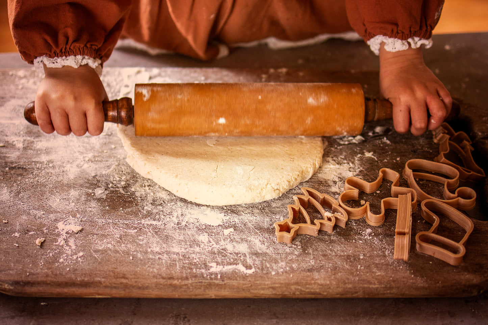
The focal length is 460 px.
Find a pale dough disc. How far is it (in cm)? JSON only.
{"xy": [223, 165], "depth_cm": 42.7}
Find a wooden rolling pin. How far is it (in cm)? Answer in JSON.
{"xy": [243, 109], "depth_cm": 42.4}
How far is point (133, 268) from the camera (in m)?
0.36
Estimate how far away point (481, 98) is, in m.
0.59
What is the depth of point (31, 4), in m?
0.40
